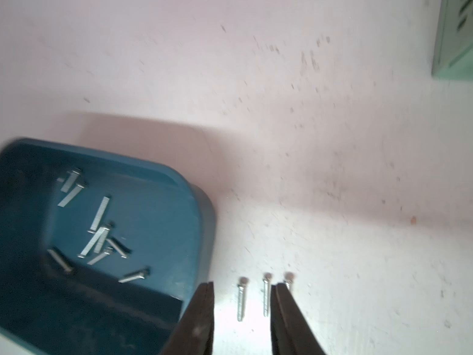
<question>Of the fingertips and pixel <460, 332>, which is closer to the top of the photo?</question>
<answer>The fingertips</answer>
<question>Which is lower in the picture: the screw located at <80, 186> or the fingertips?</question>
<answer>The fingertips</answer>
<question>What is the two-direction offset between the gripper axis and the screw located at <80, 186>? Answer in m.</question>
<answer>Left 0.209 m, down 0.033 m</answer>
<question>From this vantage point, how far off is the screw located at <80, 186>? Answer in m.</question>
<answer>0.254 m</answer>
